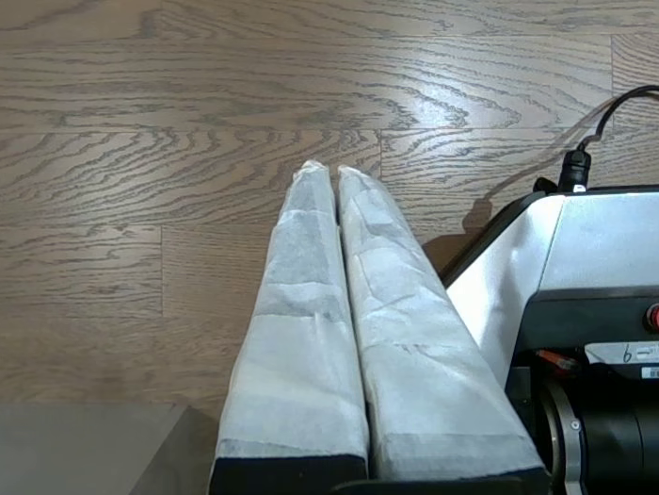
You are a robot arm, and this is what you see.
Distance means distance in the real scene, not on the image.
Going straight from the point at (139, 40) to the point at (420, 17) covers 39.6 cm.
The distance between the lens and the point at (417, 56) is 84.6 cm.
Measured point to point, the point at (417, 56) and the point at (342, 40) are 10.7 cm apart.
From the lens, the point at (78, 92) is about 82.9 cm away.
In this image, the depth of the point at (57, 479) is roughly 58.7 cm.
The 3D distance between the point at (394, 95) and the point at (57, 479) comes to 62.4 cm.
